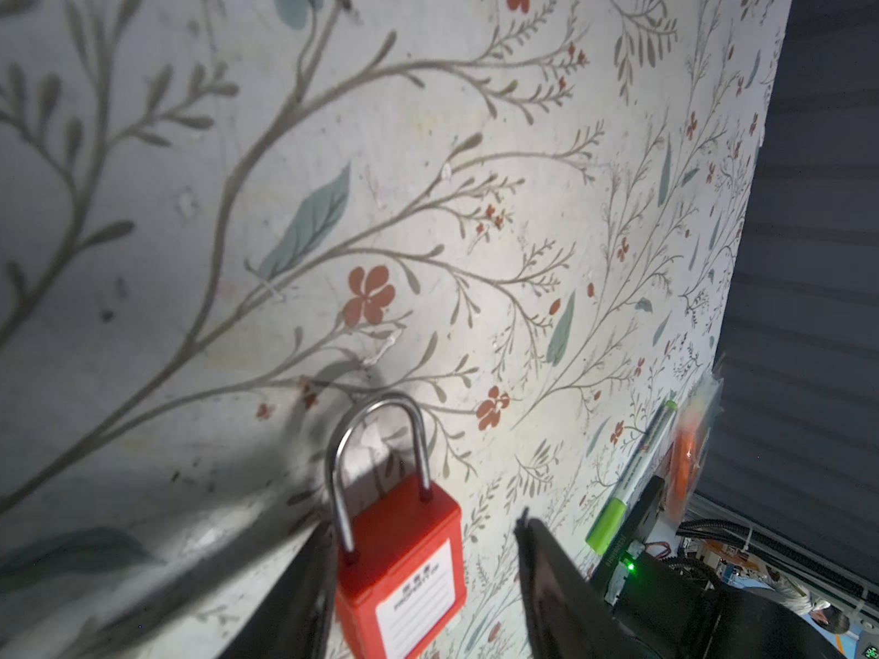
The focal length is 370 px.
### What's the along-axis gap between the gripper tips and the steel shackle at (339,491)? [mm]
~6 mm

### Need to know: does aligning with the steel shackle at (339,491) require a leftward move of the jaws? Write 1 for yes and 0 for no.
1

